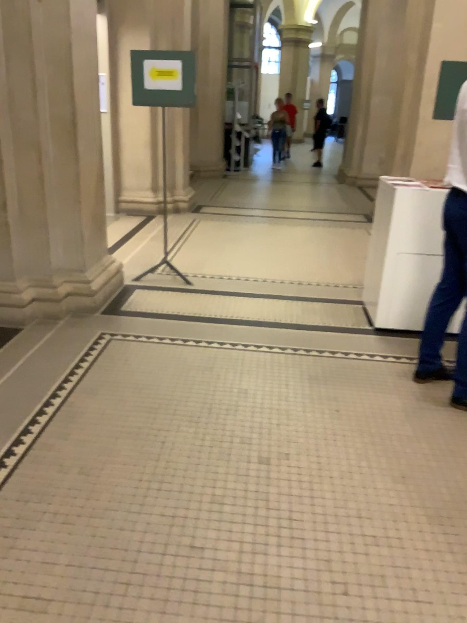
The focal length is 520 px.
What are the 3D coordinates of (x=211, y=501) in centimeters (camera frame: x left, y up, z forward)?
(8, -76, 202)

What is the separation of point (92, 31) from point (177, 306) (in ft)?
6.36

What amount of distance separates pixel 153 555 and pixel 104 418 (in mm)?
879

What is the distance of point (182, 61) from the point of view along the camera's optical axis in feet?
13.5

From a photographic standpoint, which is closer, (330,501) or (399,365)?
(330,501)

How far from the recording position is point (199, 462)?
2.24m

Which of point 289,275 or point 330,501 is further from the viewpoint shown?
point 289,275

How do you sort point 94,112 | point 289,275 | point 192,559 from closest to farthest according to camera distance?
point 192,559
point 94,112
point 289,275

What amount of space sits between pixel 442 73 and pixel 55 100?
2865 millimetres

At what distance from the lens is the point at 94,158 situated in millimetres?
3699

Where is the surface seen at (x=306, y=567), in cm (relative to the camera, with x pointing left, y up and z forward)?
(-25, -88, 175)

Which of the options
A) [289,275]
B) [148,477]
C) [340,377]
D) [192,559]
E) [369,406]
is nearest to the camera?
[192,559]

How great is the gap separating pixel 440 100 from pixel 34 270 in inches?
128

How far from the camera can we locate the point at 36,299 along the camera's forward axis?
11.6 ft

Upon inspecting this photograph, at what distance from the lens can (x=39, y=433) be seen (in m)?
2.38

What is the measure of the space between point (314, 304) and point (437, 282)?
1198 mm

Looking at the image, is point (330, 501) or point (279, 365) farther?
point (279, 365)

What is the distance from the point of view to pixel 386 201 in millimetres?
3498

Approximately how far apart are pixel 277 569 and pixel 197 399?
1.12 metres

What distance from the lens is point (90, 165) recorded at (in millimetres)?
3658

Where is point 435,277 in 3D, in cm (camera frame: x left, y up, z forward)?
(-137, 18, 354)

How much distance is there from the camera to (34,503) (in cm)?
197

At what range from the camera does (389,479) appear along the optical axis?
218 cm
